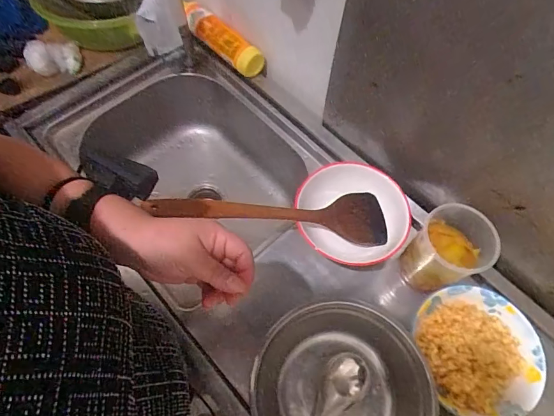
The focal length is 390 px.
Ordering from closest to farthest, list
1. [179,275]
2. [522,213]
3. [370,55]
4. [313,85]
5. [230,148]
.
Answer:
[179,275] → [522,213] → [370,55] → [313,85] → [230,148]

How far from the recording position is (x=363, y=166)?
63.0 centimetres

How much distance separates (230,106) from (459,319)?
0.590 meters

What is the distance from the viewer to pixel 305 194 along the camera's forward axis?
671mm

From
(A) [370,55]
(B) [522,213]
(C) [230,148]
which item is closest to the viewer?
(B) [522,213]

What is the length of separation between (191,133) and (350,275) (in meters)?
0.512

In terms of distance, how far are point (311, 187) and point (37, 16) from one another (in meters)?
0.593

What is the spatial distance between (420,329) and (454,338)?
0.154 feet

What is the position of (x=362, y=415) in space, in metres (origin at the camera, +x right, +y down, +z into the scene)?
(0.117, 0.282, 0.530)

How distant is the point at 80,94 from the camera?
731 mm

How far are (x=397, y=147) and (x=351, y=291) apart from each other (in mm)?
251

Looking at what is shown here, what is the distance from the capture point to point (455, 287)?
56.9 centimetres

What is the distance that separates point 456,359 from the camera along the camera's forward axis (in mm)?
522

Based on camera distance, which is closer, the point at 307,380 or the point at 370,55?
the point at 307,380

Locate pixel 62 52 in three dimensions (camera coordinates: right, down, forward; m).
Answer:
(-0.392, -0.284, 0.713)

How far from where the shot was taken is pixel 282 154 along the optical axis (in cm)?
86.2

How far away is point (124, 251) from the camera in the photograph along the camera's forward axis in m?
0.356

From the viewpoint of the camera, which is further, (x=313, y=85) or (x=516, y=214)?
(x=313, y=85)

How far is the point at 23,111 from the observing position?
69.4 cm

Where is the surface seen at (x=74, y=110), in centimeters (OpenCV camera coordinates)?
(-37.4, -18.1, 71.8)

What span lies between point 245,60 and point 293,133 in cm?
16.6

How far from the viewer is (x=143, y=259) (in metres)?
0.352

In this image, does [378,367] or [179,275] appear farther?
[378,367]
